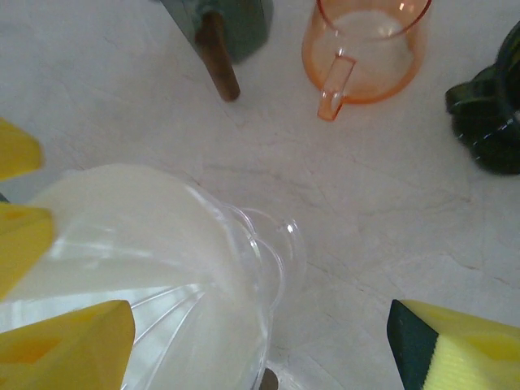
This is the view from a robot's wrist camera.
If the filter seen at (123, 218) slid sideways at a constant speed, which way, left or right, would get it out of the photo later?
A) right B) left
A) right

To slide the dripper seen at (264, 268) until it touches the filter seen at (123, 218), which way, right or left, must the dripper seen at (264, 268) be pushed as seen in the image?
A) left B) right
A) left

